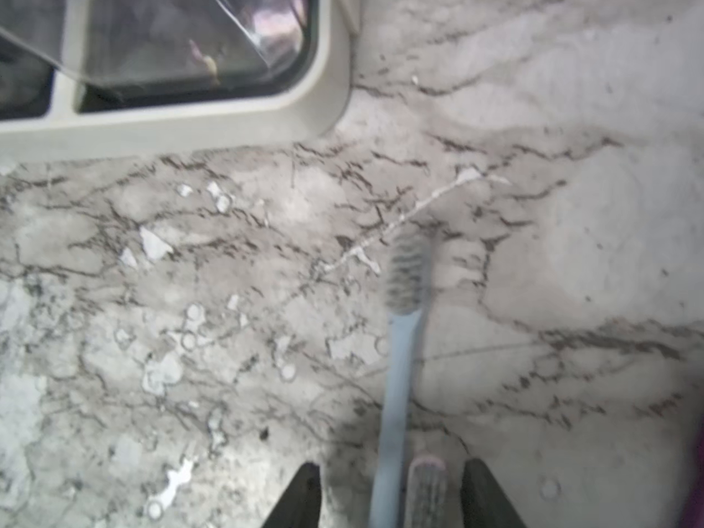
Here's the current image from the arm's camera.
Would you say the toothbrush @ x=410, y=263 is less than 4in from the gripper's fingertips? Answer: yes
